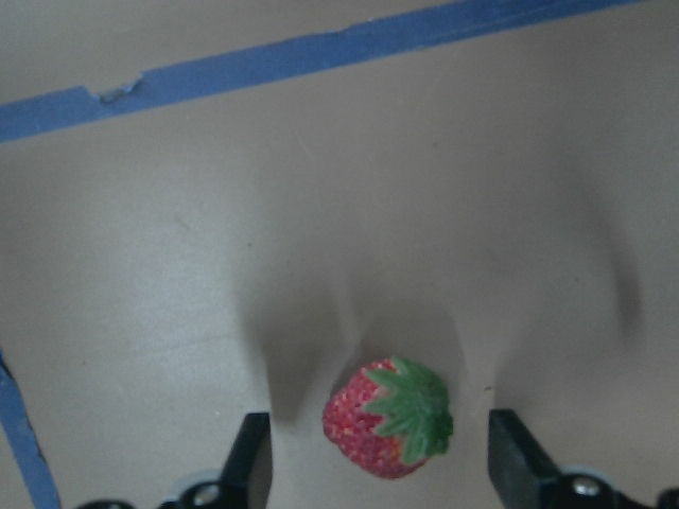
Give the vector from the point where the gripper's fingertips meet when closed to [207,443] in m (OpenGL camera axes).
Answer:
(-0.056, -0.003, 0.000)

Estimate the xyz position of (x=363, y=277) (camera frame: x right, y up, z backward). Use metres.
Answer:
(0.007, -0.006, -0.149)

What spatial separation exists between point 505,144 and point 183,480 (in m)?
0.147

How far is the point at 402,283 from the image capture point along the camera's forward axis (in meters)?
0.149

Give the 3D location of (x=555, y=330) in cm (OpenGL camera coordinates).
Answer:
(6.6, -2.3, -15.2)

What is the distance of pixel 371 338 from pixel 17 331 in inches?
4.34

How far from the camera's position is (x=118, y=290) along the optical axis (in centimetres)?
15.0

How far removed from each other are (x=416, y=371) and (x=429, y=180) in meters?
0.055

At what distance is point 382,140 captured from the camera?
0.140 meters

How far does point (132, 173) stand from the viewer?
14.2 cm

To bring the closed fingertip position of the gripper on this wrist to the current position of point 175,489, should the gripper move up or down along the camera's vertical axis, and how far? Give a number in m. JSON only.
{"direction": "down", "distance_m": 0.020}

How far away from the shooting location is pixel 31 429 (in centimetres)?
16.0

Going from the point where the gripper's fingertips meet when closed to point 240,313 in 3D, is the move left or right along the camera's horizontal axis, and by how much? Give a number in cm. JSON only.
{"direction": "left", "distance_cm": 4.3}

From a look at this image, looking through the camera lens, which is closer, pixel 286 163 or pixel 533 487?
pixel 533 487

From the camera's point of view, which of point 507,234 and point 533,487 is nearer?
point 533,487

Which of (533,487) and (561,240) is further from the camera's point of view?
(561,240)

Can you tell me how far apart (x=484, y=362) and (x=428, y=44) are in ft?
0.314

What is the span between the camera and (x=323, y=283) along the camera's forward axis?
0.149 meters

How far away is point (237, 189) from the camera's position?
14.3cm

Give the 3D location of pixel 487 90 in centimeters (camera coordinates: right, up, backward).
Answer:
(4.1, 4.6, -13.7)

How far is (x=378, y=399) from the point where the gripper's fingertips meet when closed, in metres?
0.037

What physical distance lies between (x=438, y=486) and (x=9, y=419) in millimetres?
142

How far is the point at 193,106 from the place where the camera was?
5.45 inches

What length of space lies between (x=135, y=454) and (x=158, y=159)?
0.316 feet

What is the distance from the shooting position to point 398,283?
0.489ft
